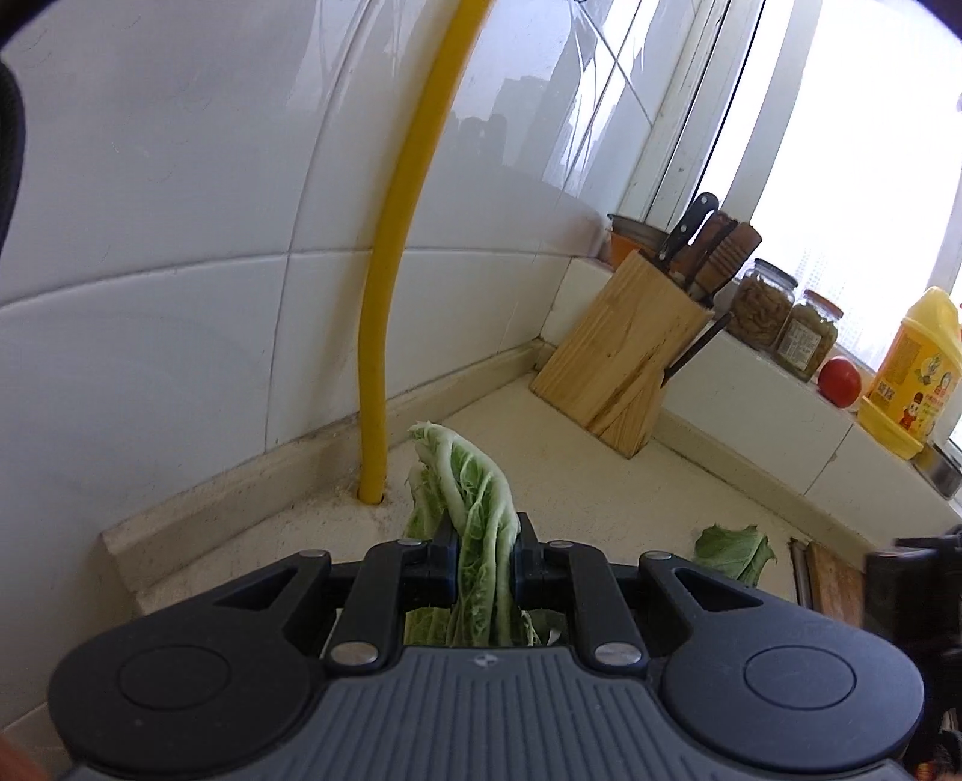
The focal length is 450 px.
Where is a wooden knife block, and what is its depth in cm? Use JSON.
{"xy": [632, 349], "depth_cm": 47.7}
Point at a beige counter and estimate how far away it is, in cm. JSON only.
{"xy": [578, 475], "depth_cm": 44.7}
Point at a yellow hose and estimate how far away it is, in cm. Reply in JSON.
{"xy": [391, 265], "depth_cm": 25.1}
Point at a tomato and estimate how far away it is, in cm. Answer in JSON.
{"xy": [839, 382], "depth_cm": 46.9}
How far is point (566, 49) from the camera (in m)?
0.28
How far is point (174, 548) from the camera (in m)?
0.20
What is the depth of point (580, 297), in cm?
59.2
